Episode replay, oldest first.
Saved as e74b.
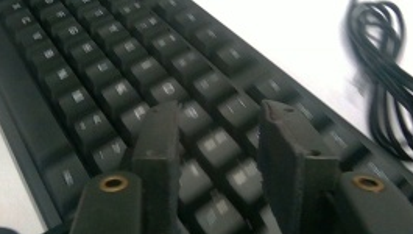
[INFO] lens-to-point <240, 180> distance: 5.2 in
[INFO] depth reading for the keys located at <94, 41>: 7.6 in
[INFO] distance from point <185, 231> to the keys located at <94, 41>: 4.9 in
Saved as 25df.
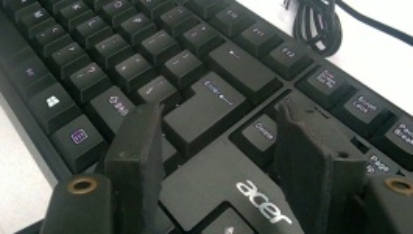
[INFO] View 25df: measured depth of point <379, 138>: 5.5 in
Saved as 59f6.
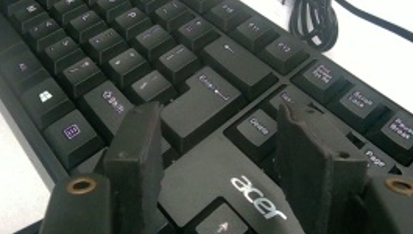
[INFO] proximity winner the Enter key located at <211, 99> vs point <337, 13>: the Enter key located at <211, 99>
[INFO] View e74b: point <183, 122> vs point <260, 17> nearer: point <183, 122>
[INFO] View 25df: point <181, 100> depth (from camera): 6.0 in
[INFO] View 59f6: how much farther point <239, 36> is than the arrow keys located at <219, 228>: 2.1 in
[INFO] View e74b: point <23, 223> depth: 5.7 in
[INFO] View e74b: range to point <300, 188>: 2.9 in
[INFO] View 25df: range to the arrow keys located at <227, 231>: 4.6 in
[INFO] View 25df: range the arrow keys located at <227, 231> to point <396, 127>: 3.2 in
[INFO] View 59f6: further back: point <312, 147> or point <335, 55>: point <335, 55>
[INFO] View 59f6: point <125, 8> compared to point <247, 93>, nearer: point <247, 93>
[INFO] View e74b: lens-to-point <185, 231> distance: 4.8 in
